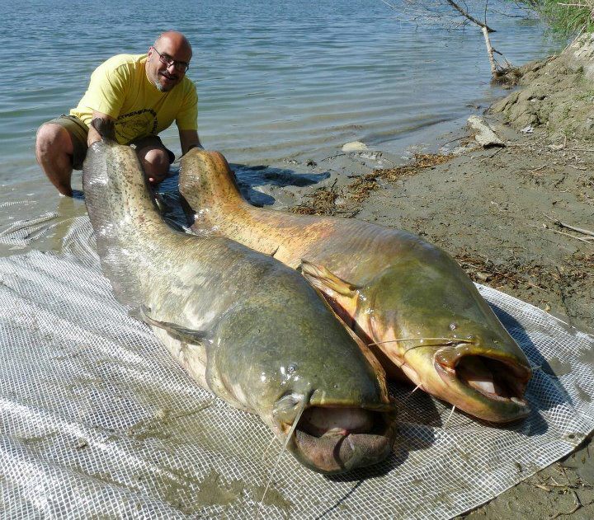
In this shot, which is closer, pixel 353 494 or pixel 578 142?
pixel 353 494

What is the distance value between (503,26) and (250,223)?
20.7 m

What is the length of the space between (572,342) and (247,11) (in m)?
25.2

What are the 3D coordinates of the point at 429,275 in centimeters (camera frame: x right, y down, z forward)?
(66, 8, 270)

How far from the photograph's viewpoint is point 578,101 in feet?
23.9

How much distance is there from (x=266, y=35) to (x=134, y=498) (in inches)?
683

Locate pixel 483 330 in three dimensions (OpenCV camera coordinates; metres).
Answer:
(0.81, 0.31, 2.37)

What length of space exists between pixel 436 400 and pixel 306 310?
82 centimetres

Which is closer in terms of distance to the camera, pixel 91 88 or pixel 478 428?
pixel 478 428

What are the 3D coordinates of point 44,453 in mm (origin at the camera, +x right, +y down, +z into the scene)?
(-1040, 797, 2232)

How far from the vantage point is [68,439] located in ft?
7.58

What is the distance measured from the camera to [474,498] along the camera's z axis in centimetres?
213

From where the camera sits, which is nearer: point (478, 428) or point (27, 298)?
point (478, 428)

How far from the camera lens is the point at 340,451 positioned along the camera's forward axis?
6.63 feet

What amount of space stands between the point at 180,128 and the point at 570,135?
4.59 m

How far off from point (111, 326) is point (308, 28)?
61.6 feet

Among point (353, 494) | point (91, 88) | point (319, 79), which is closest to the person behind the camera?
point (353, 494)

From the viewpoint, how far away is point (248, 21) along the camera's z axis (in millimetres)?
20844

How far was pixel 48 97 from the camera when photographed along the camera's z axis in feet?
30.4

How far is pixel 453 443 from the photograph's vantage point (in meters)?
2.36

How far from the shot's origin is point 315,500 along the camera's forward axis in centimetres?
210

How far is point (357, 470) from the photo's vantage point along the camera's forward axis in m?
2.22

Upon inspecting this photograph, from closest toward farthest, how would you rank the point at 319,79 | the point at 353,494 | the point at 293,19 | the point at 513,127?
the point at 353,494
the point at 513,127
the point at 319,79
the point at 293,19
